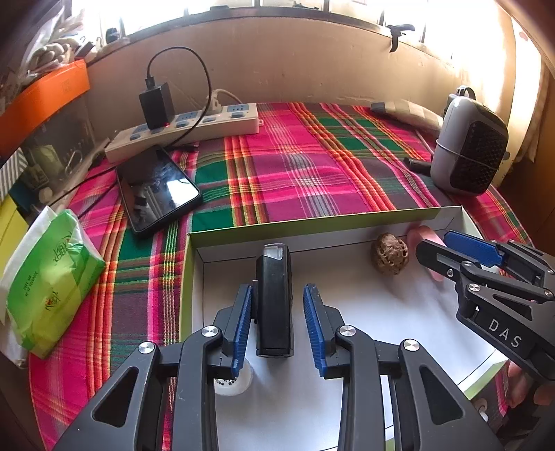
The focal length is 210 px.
Which is farther from the spot the photo was taken from, the spot at (220, 264) or the black lighter at (273, 302)?
The spot at (220, 264)

how far apart the spot at (306, 297) and the black lighter at (273, 302)
Measure in cm.
1.8 cm

Say the depth of the spot at (347, 77). Measure in cm.
36.3 cm

